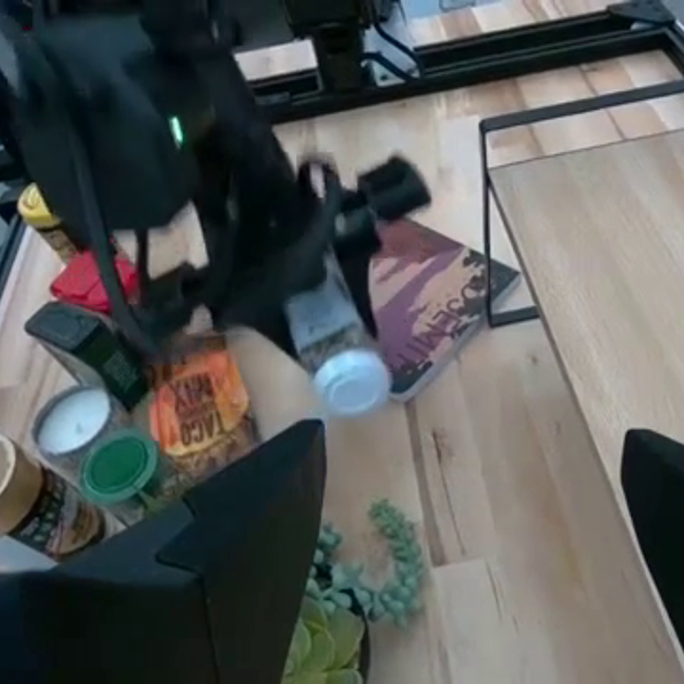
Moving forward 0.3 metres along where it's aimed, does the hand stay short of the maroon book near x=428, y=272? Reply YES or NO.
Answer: YES.
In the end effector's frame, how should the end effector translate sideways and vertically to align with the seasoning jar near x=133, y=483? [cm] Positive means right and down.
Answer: [-16.2, 12.6]
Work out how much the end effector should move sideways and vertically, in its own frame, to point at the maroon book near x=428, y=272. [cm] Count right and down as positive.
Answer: [-0.5, 7.1]
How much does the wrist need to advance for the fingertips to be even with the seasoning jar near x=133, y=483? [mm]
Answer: 180
